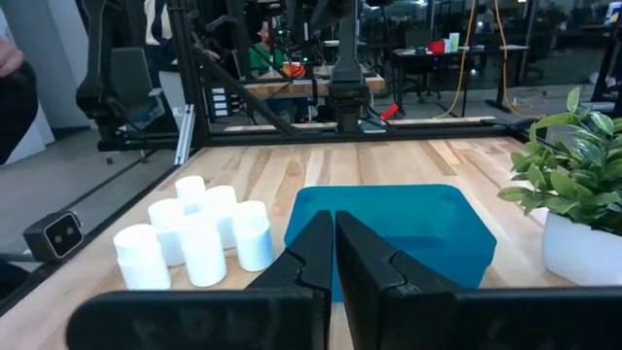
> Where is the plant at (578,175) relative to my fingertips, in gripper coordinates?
228 mm right / 43 mm down / 164 mm forward.
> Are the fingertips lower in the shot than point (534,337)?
No.
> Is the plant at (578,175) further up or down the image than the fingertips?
Up.
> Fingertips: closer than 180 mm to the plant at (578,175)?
No.
